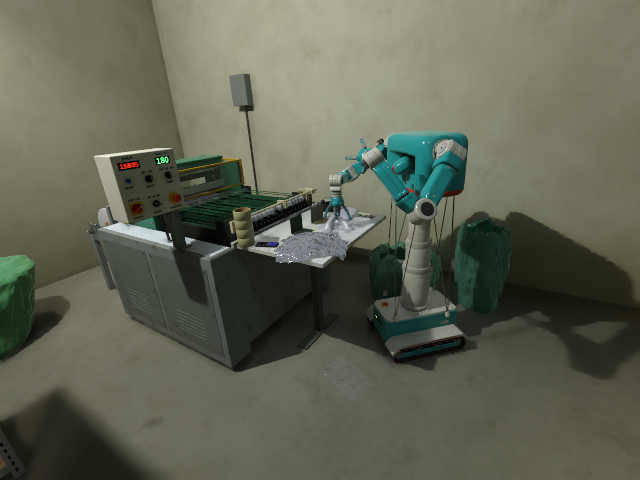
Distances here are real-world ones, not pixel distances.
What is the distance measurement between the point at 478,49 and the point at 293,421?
248.5cm

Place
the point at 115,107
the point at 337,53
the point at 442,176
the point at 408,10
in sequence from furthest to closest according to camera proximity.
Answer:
the point at 115,107
the point at 337,53
the point at 408,10
the point at 442,176

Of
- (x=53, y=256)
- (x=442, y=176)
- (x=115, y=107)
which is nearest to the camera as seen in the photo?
(x=442, y=176)

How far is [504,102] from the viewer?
207.8 centimetres

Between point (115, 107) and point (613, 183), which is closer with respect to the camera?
point (613, 183)

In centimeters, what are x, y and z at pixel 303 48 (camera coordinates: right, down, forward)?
(-14.1, -164.0, 268.7)

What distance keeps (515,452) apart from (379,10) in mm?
2768

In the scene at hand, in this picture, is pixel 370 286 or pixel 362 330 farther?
pixel 370 286

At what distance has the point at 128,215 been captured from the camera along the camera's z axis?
141.6cm

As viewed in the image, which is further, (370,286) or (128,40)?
(128,40)

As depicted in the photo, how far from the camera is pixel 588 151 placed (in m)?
1.94

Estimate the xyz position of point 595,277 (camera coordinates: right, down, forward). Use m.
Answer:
(1.881, 0.256, 2.142)

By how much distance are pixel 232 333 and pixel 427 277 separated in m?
1.16

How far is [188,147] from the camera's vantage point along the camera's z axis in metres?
3.93

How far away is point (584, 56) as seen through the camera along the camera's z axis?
71.15 inches

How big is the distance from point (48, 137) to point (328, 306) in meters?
2.95

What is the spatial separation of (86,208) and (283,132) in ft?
7.06

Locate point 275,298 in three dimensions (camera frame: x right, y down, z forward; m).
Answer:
(-0.294, 0.386, 2.071)

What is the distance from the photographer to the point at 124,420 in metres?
1.58

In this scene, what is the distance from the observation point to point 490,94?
6.900 ft

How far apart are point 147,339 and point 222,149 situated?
7.421 ft

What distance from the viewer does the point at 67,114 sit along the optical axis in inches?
116.02

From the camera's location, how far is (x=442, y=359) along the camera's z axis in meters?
1.84
